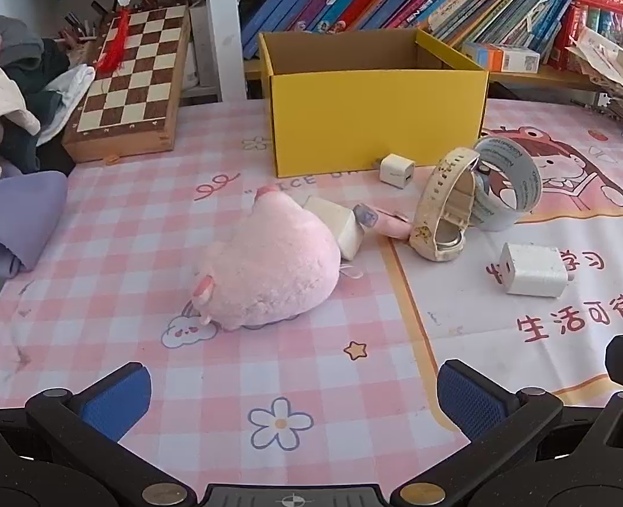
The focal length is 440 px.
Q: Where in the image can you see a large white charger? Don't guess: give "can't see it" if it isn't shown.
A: (x=534, y=270)
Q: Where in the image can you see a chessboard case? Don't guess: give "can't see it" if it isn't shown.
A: (x=133, y=87)
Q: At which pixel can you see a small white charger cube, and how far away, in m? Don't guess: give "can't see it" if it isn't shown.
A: (x=396, y=171), 0.446 m
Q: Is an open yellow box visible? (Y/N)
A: Y
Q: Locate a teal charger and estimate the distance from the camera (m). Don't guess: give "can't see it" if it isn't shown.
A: can't see it
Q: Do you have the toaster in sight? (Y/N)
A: N
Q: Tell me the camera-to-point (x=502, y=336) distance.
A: roughly 0.305 m
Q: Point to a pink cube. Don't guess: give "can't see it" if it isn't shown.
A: can't see it
